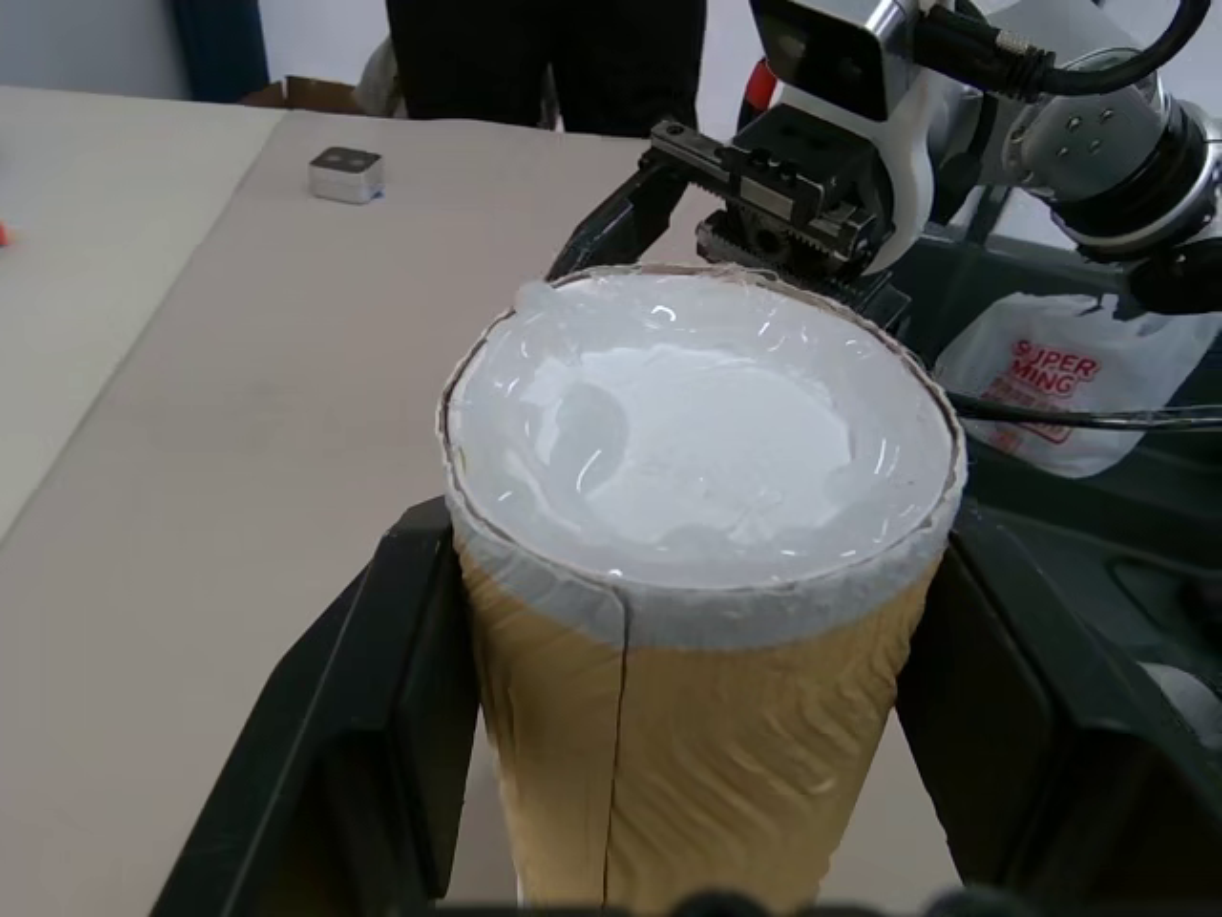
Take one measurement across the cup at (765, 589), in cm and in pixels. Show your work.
Actual span ≈ 4.3 cm
Edges: (466, 589), (927, 589)
Span in the image = 927 − 466 = 461 px
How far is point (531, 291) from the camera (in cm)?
9.1
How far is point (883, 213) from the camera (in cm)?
22.4
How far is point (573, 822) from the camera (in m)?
0.078
